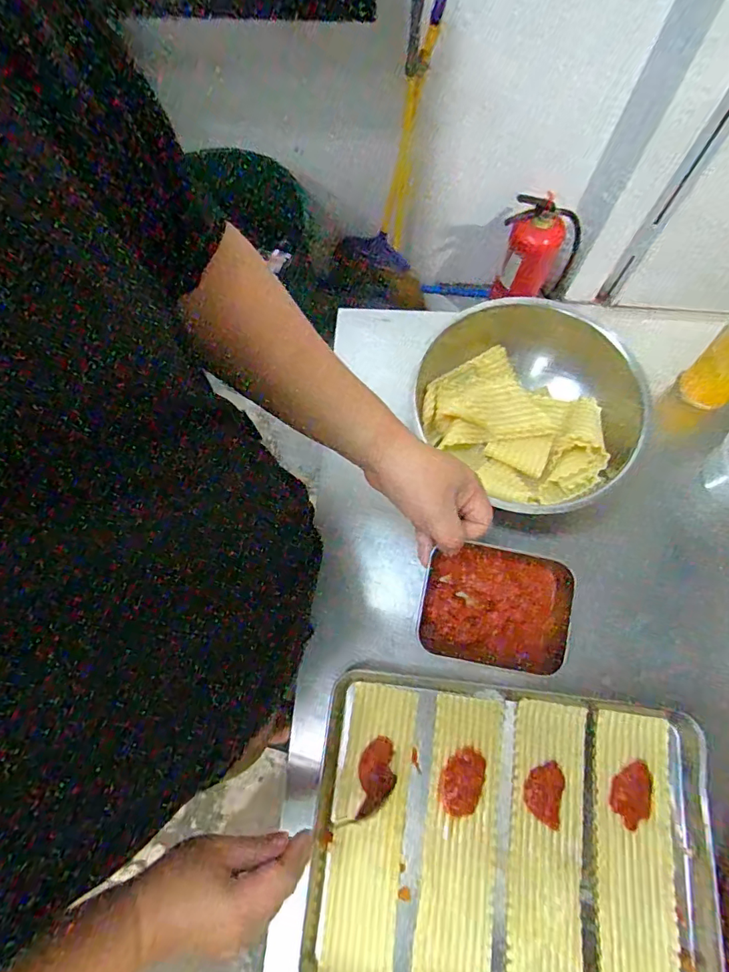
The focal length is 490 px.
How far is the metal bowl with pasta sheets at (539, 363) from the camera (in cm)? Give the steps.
Edges: (414, 406), (650, 406)
Physical size ≈ 29.7 cm
Size in pixels = 650 - 414 = 236 px
Distance from the camera = focal length · physical size / size in pixels = 490 · 29.7 / 236 = 61.7 cm
